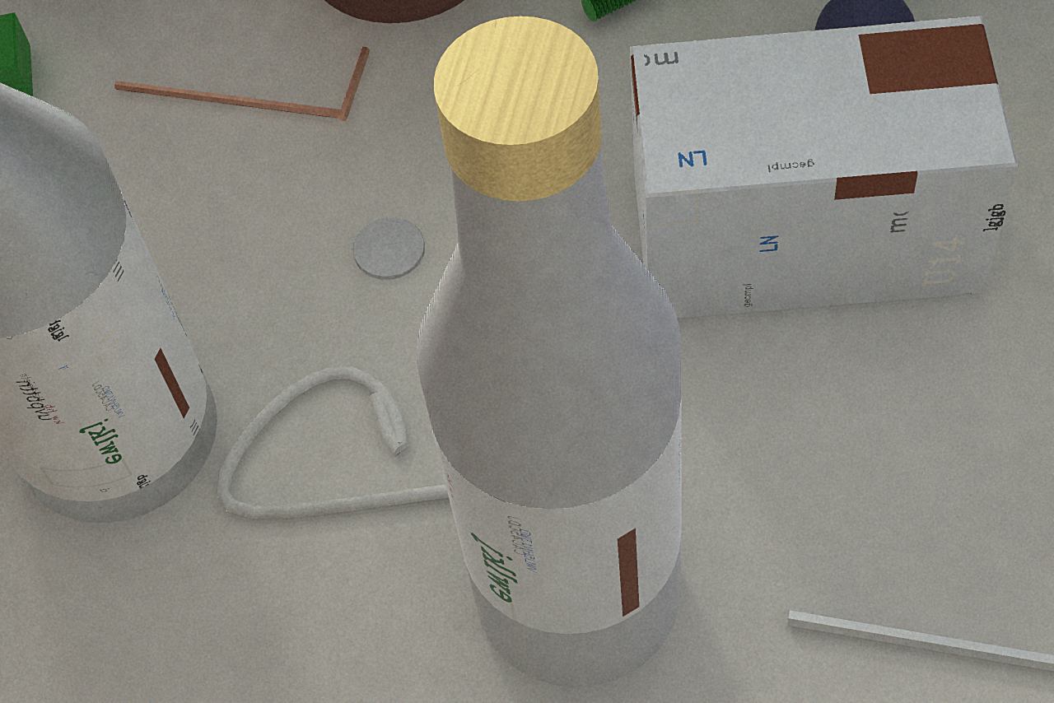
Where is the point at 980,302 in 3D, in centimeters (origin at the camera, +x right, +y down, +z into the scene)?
(14.3, -1.5, 56.0)

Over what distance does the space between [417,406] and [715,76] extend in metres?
0.137

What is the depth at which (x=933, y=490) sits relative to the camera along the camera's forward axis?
52.8 cm

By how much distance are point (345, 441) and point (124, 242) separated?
11.4cm

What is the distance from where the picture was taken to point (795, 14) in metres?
0.627

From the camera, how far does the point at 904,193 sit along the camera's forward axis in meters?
0.513

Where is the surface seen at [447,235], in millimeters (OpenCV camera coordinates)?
(-26, -38, 589)

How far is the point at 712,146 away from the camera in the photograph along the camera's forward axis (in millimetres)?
515

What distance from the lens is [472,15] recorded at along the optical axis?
63.8 centimetres

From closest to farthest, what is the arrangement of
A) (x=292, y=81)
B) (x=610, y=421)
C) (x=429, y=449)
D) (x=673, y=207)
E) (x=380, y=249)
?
(x=610, y=421) < (x=673, y=207) < (x=429, y=449) < (x=380, y=249) < (x=292, y=81)

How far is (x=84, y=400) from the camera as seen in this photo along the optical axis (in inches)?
19.05

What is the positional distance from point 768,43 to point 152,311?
198 mm

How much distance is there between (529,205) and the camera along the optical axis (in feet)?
1.089

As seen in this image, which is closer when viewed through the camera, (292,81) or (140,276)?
(140,276)

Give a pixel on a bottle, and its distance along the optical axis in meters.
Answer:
(551, 369), 0.370 meters

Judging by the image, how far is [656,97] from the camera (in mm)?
526

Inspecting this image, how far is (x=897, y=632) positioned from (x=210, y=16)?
33.1 cm

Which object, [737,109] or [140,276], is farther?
[737,109]
